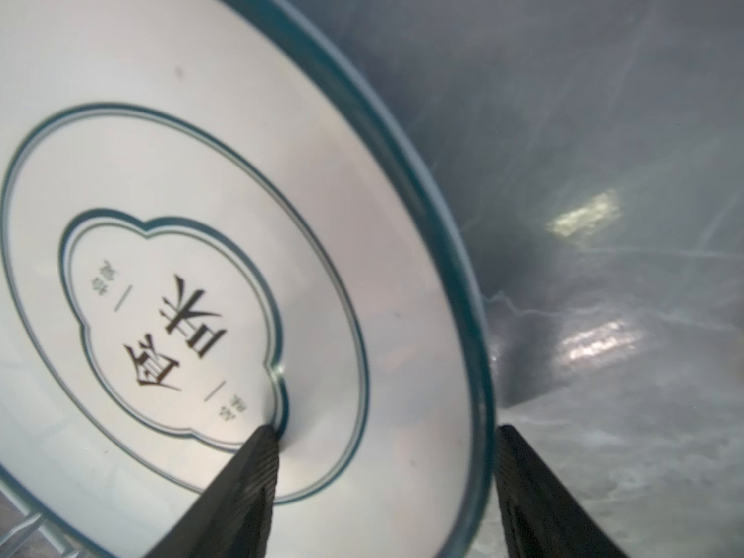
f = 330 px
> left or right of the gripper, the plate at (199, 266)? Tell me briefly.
Looks like left.
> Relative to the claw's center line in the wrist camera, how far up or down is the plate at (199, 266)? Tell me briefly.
Estimate: 4.7 cm up.
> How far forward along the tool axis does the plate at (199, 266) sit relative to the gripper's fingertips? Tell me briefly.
Approx. 1.2 cm.
